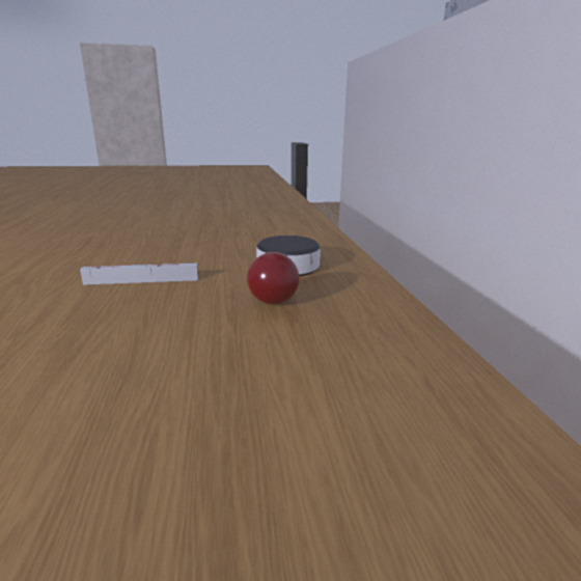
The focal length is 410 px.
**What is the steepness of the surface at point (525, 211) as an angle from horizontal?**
90 deg

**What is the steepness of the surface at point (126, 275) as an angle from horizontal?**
90 deg

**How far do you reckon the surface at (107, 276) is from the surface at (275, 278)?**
22 cm

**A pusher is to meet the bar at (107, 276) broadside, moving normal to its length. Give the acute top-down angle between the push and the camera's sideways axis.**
82 deg

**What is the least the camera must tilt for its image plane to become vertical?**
22 deg

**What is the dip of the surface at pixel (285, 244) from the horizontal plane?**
0 deg

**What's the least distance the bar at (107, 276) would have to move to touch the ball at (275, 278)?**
9 cm

